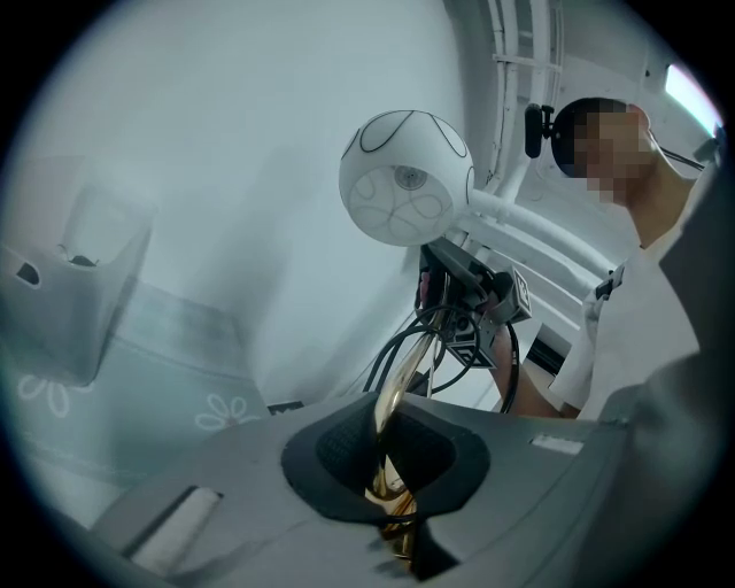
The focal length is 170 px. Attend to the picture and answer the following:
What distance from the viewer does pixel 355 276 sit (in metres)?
1.090

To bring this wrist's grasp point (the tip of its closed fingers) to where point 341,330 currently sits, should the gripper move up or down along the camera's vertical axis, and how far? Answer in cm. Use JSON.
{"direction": "down", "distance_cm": 23.6}

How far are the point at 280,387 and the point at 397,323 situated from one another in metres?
0.990

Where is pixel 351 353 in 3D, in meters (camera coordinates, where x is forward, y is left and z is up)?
(1.645, 0.170, -0.597)

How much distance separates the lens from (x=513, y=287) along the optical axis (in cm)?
19.6

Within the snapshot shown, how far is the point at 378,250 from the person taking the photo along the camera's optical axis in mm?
1118

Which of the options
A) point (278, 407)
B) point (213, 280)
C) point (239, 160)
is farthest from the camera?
point (278, 407)

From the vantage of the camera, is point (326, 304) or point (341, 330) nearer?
point (326, 304)

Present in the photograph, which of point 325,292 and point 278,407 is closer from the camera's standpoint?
point 325,292

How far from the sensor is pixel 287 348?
3.190 feet

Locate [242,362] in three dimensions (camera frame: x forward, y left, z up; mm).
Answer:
(482, 422, -234)

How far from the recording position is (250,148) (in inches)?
14.99

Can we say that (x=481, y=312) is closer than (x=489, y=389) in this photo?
Yes

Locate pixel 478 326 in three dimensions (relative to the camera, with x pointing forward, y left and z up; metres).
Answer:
(0.190, -0.133, -0.042)

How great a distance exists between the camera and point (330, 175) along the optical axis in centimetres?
62.4

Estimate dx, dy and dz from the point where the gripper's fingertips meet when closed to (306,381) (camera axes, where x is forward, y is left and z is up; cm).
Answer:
(122.1, 54.5, -70.8)

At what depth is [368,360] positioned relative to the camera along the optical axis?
1093mm

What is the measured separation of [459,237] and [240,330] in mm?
1459

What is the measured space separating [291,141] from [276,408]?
1.703 metres

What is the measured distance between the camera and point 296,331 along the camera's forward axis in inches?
37.86

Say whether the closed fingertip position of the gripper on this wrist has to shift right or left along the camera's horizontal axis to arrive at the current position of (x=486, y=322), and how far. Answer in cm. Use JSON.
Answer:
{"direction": "right", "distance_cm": 14.1}

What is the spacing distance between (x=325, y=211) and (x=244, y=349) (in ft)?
2.564

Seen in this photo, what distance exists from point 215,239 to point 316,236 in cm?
40.7

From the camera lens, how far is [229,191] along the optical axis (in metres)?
0.409

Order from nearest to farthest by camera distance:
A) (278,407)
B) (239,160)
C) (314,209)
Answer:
(239,160)
(314,209)
(278,407)

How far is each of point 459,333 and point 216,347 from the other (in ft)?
2.176

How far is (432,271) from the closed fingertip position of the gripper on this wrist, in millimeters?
164
